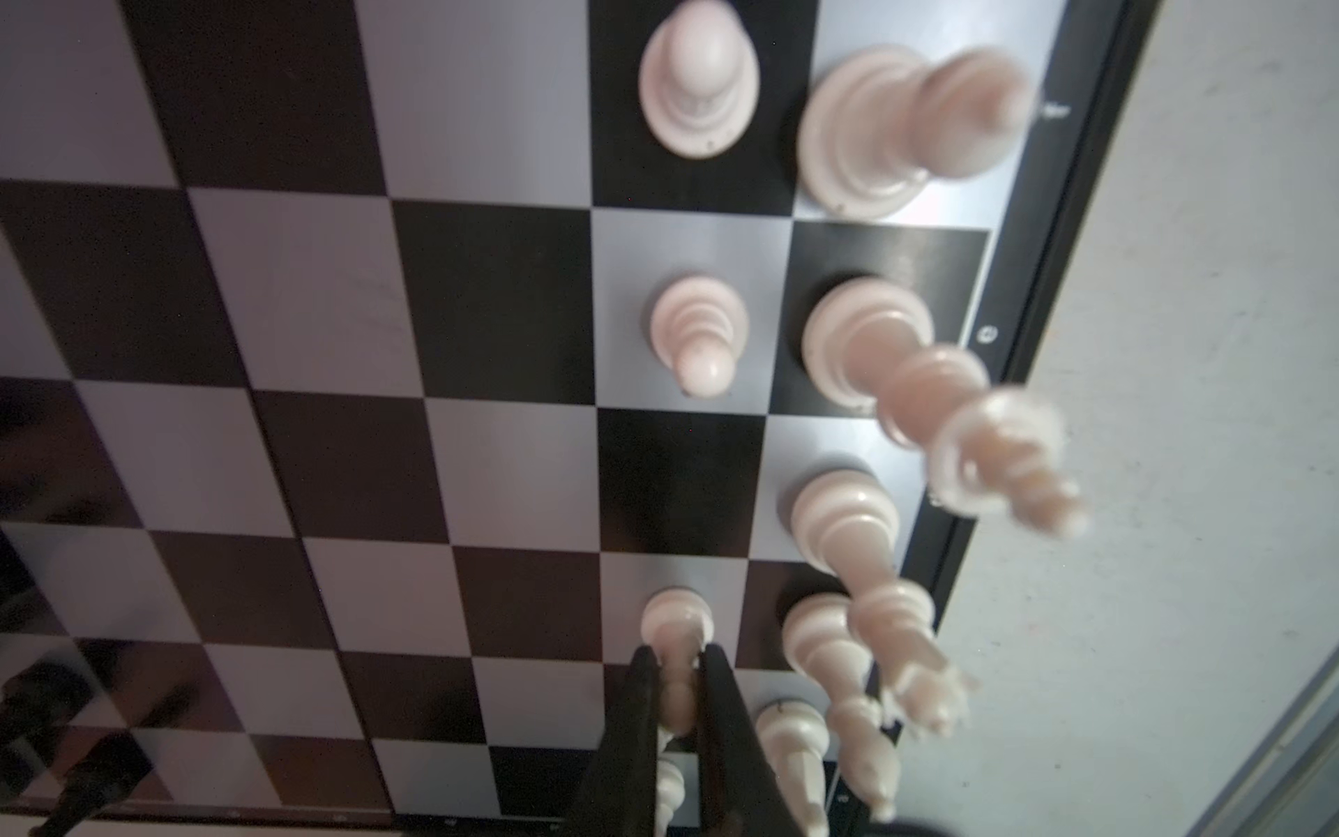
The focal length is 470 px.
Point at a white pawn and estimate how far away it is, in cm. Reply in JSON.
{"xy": [699, 59], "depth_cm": 4.7}
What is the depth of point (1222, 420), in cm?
10.5
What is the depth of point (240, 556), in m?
0.102
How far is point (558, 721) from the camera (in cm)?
12.2
